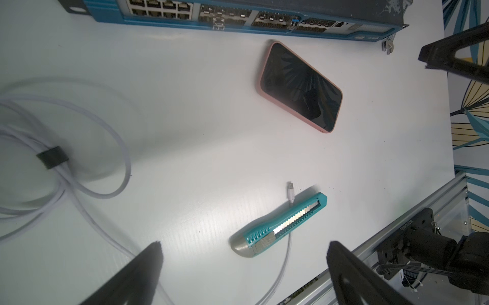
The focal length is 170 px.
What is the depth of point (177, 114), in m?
0.198
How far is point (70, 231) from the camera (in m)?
0.164
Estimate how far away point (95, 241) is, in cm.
17.2
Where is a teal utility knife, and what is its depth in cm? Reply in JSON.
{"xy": [250, 244], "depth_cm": 22.5}
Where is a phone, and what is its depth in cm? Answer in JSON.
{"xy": [291, 84], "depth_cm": 24.5}
